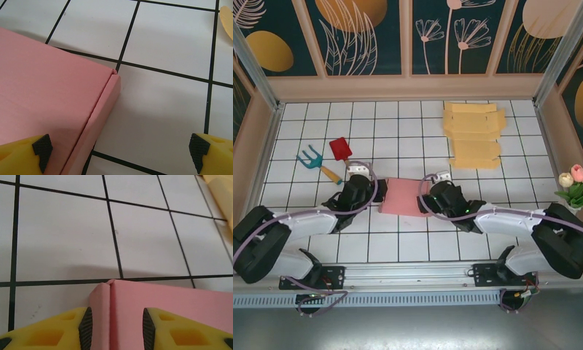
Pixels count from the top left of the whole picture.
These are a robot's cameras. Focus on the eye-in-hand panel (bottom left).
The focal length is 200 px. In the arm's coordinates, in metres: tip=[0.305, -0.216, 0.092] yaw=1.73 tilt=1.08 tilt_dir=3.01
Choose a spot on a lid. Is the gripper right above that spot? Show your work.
Lid: at (171, 303)
Where the gripper would land: (66, 335)
Gap right in the picture ≈ 0.072 m
Gap up in the picture ≈ 0.024 m
Picture right, in the arm's axes = (cos(yaw), sin(yaw)) = (cos(1.73), sin(1.73)) = (-0.159, 0.987)
Picture up, in the arm's axes = (-sin(yaw), cos(yaw)) = (-0.987, -0.159)
Move = gap right × picture right + gap up × picture up = 0.072 × (-0.159, 0.987) + 0.024 × (-0.987, -0.159) = (-0.035, 0.067) m
Goal = tip + move = (0.305, -0.216) + (-0.035, 0.067) = (0.270, -0.149) m
Distance to move = √((-0.035)² + 0.067²) = 0.076 m
Lined up (within 0.02 m)? 0.076 ≥ 0.02, so no
